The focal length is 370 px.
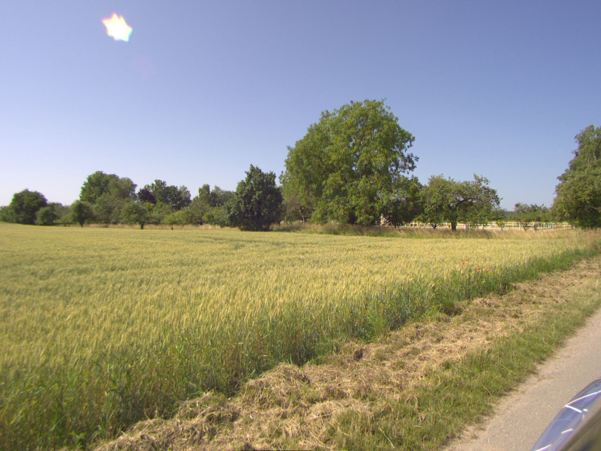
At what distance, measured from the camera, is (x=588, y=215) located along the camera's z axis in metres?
30.7

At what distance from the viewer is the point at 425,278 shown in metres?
6.91

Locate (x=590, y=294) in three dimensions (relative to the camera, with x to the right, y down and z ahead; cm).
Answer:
(574, 131, 779)

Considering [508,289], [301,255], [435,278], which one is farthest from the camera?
[301,255]

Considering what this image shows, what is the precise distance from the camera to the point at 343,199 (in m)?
40.2

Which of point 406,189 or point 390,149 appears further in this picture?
point 390,149

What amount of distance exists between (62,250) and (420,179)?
118 ft

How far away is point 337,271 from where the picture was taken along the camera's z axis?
25.5 ft

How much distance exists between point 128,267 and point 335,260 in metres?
5.82

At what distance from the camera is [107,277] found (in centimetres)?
766

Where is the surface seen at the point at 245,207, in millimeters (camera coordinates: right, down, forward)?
(-6408, -2003, 42537)

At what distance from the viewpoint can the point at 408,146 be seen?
1644 inches

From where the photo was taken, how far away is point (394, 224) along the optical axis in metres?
43.1

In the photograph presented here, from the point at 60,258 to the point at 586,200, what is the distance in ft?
118

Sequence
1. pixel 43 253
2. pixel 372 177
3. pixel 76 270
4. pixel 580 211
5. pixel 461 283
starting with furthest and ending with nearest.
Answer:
pixel 372 177
pixel 580 211
pixel 43 253
pixel 76 270
pixel 461 283

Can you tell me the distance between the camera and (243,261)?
423 inches

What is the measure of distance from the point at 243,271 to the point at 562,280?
26.0 feet

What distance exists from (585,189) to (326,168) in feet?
78.2

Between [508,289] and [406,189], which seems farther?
[406,189]

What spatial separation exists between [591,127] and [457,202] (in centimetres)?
3049

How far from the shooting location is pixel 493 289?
793cm

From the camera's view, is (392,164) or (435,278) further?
(392,164)

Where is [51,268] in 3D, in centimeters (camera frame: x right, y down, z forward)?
(-683, 114, 985)
